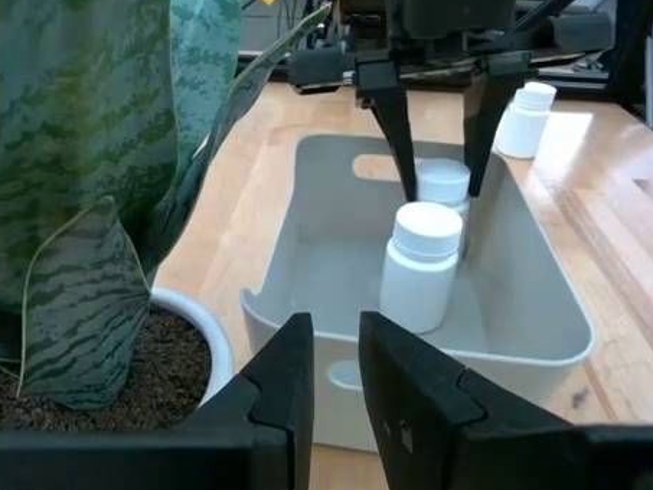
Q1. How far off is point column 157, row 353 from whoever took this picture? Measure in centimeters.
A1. Maybe 17.2 cm.

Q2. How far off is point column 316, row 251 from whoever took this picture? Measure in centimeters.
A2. Maybe 34.4 cm.

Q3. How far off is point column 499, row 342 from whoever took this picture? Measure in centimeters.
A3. Maybe 26.4 cm.

